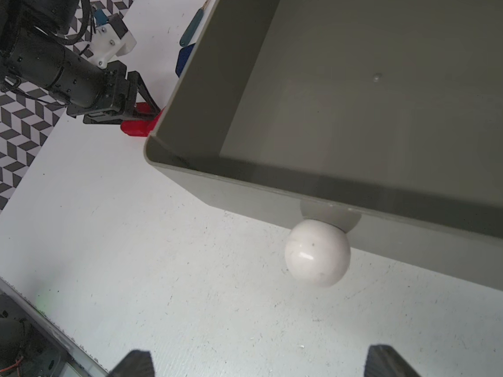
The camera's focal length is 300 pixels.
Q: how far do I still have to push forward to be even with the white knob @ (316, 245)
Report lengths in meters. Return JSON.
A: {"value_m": 0.035}
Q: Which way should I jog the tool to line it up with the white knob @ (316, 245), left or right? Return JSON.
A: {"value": "right"}
